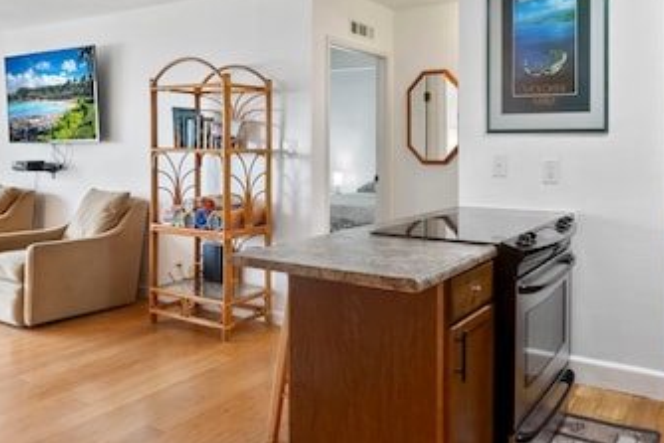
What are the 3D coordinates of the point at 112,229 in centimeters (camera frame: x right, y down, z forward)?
(-166, 3, 479)

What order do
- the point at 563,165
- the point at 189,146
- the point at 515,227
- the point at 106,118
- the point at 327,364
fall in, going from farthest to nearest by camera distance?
the point at 106,118, the point at 189,146, the point at 563,165, the point at 515,227, the point at 327,364

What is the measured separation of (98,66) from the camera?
5.17 meters

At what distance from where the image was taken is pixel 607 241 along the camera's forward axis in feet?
8.98

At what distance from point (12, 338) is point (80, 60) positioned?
92.7 inches

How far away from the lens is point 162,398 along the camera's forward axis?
3.12 m

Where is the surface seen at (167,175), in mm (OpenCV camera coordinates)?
(-1279, -397, 4844)

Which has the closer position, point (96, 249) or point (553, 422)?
point (553, 422)

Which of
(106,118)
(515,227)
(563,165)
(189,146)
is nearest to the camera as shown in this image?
(515,227)

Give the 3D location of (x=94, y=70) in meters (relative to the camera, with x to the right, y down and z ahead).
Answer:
(-1.96, -1.31, 5.07)

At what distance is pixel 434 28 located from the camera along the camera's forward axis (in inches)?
170

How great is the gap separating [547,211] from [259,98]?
2.27m

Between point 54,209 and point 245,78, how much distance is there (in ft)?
8.77

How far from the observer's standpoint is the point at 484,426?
1989 mm

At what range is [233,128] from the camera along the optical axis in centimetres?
428

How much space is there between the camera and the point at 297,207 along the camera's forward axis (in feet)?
13.3

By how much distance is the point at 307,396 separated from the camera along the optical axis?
2.02 meters

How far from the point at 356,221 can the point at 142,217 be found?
74.3 inches

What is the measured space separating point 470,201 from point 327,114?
1335 millimetres

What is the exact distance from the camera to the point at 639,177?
102 inches

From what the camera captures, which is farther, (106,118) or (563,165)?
(106,118)

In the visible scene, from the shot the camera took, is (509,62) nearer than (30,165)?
Yes

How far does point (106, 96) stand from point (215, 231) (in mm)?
1975
